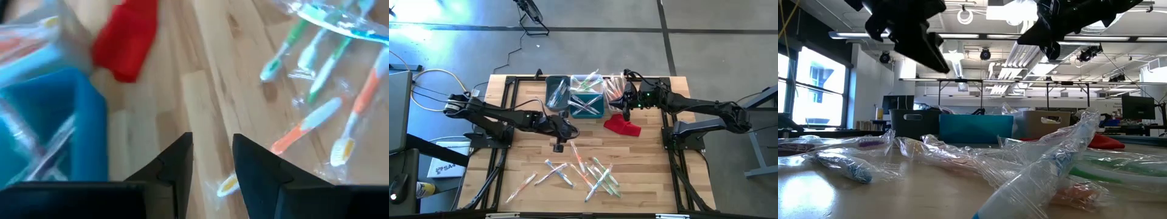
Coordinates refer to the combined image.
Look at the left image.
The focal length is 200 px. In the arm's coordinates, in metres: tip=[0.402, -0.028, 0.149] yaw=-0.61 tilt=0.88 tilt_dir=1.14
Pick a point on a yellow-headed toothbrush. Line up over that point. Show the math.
Yellow-headed toothbrush: at (228, 184)
Going straight down, the gripper lands at: (230, 183)
Error right in the picture ≈ -0.002 m
Error up in the picture ≈ 0.000 m
Picture right, in the arm's axes = (cos(yaw), sin(yaw)) = (cos(-0.61), sin(-0.61)) = (0.820, -0.573)
Picture up, in the arm's axes = (-sin(yaw), cos(yaw)) = (0.573, 0.820)
Move = error right × picture right + error up × picture up = -0.002 × (0.820, -0.573) + 0.000 × (0.573, 0.820) = (-0.002, 0.001) m
Target = tip + move = (0.402, -0.028) + (-0.002, 0.001) = (0.400, -0.027) m
Length of the move = √((-0.002)² + 0.001²) = 0.002 m
Lined up before the move (within 0.02 m)? 0.002 < 0.02, so yes
